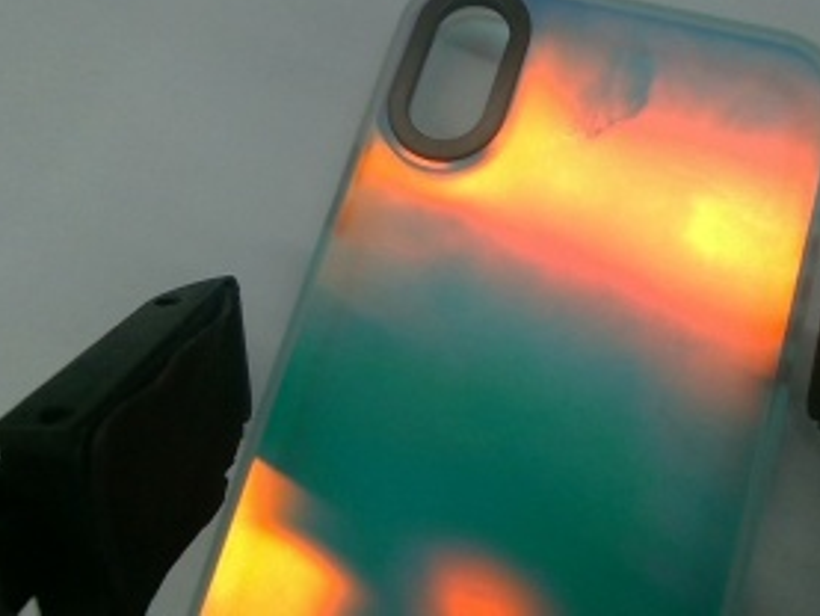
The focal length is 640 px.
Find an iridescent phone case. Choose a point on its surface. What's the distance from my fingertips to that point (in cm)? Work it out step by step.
Where the fingertips would meet: at (519, 310), depth ≈ 11.2 cm
Iridescent phone case: at (507, 448), depth ≈ 9.0 cm
Ahead = object depth − fingertip depth = 9.0 − 11.2 = -2.2 cm
Right of the fingertips ≈ -0.3 cm
Down from the fingertips ≈ 1.8 cm
Distance = √(ahead² + right² + down²) = √((-2.2)² + (-0.3)² + 1.8²) = 2.9 cm
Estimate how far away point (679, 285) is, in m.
0.092
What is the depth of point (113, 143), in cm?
11.9
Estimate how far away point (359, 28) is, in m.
0.119
